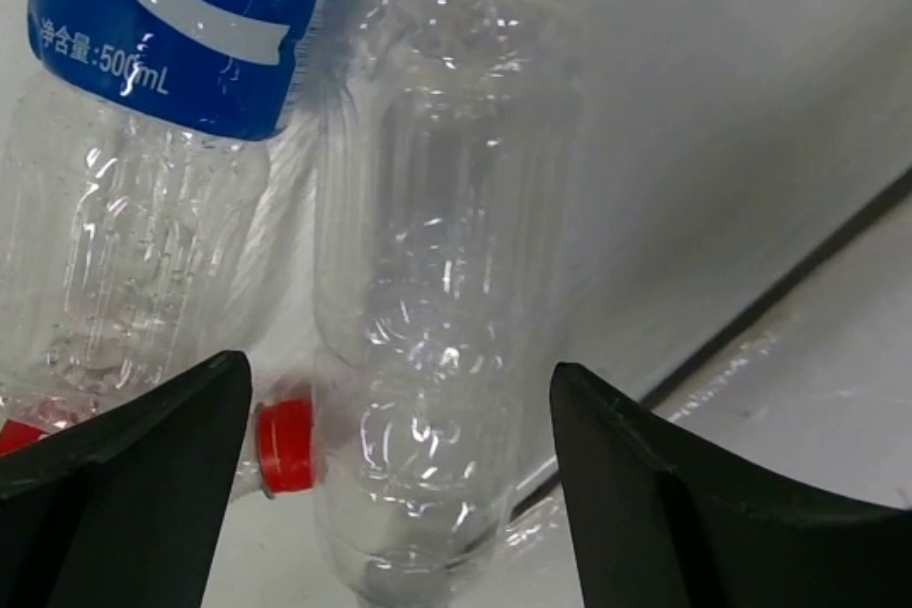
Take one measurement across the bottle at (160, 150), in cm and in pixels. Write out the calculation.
Physical size ~ 8.3 cm
Edge pixels: (13, 125), (268, 169)
Apparent size = sqrt((268 - 13)**2 + (169 - 125)**2) = 259 px
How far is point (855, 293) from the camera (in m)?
0.210
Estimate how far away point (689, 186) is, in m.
0.204
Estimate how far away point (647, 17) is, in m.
0.187
